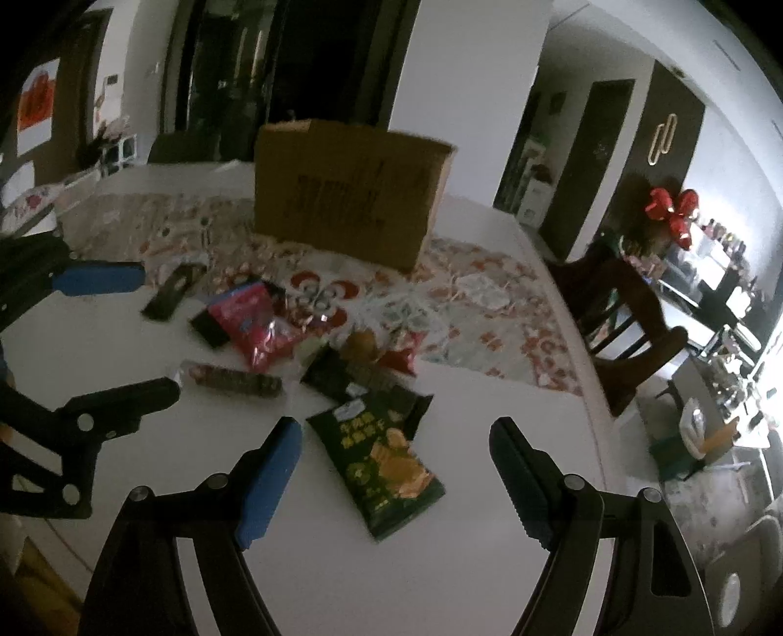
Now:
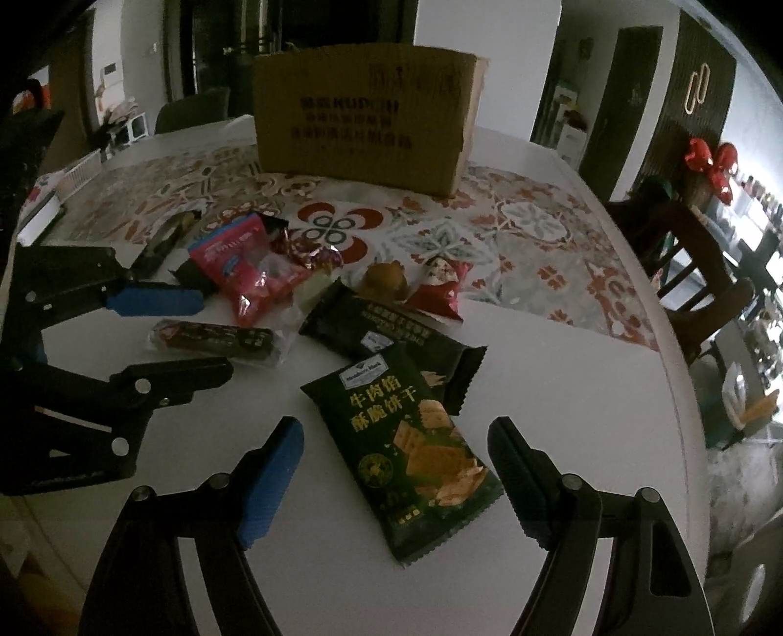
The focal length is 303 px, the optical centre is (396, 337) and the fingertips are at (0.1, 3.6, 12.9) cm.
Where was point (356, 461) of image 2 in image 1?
[344, 467]
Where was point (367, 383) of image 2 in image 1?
[352, 417]
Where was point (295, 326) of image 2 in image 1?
[297, 376]
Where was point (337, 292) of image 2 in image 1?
[327, 352]
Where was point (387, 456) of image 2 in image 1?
[366, 464]
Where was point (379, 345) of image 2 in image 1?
[358, 392]
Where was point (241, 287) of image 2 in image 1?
[254, 343]
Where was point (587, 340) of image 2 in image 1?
[518, 389]
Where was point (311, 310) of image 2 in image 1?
[309, 365]
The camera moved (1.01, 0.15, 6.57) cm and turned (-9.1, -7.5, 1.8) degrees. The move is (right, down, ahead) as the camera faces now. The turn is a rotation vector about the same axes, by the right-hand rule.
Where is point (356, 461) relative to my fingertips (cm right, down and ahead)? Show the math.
In image 1: (344, 467)
Lens distortion: too large to triangulate
Estimated depth ~ 11.1 cm
Right of the camera ~ -1.6 cm
Down from the camera ~ 4.9 cm
From the fingertips = (right, down, depth) - fingertips = (-1.6, 4.9, 11.1) - (0.1, 3.6, 12.9) = (-1.7, 1.3, -1.8) cm
Between the fingers? yes
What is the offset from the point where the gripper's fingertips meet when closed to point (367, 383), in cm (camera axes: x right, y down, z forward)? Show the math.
In image 1: (352, 417)
Lens distortion: small
With the camera's turn undone = (352, 417) rotated by (9.1, 7.5, -1.8) degrees = (394, 367)
Shift in x = 394 - 367 = 27 px
Pixels from centre = 394 - 396 = -2 px
Depth = (focal length * move right - pixels from centre * move ahead) / shift = (303 * 1.01 - (-2) * 6.57) / 27 = (306.03 - (-13.14)) / 27 = 319.17 / 27 = 11.8 cm
Right of the camera = (x - centre x) * depth / focal length = (367 - 396) * 11.8 / 303 = -1.1 cm
Down from the camera = (y - centre y) * depth / focal length = (383 - 337) * 11.8 / 303 = 1.8 cm
From the fingertips = (right, down, depth) - fingertips = (-1.1, 1.8, 11.8) - (0.1, 3.6, 12.9) = (-1.2, -1.8, -1.1) cm
Between the fingers? no
